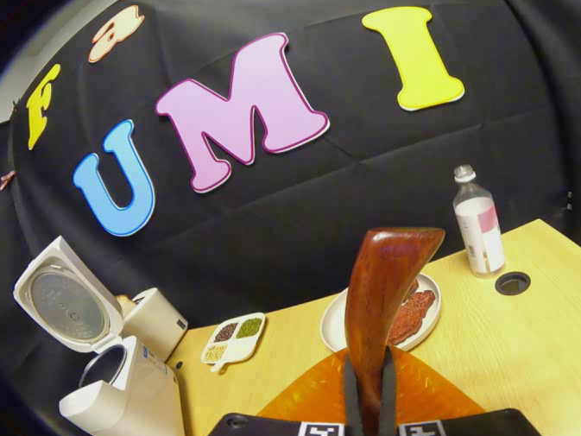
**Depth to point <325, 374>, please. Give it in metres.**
About 0.106 metres

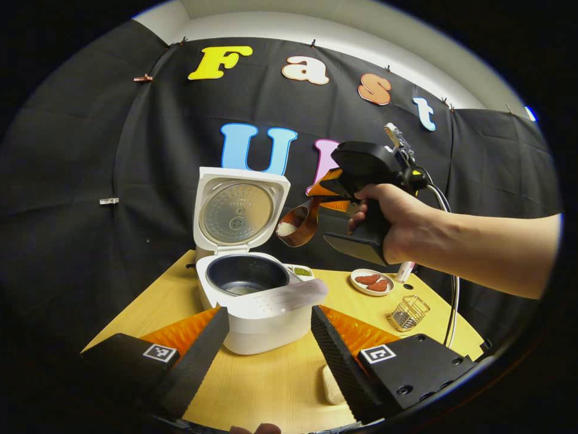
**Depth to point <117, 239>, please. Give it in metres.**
About 0.625 metres

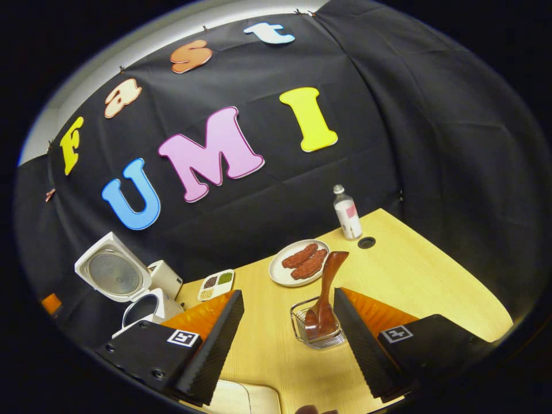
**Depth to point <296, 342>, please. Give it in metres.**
About 0.289 metres

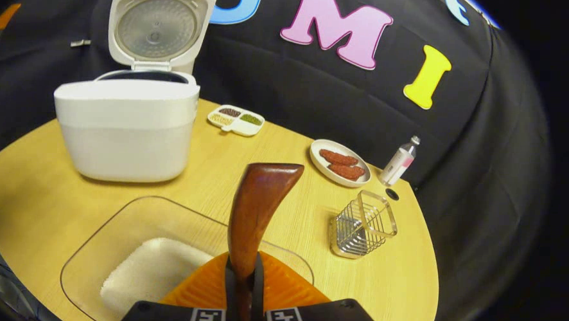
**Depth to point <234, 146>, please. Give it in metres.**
About 0.498 metres

